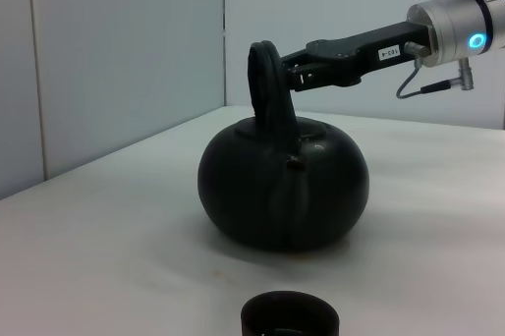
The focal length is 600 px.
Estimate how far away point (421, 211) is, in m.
0.521
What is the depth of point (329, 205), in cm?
42.1
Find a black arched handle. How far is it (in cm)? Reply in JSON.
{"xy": [269, 92], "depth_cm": 43.7}
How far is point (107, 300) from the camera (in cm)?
39.6
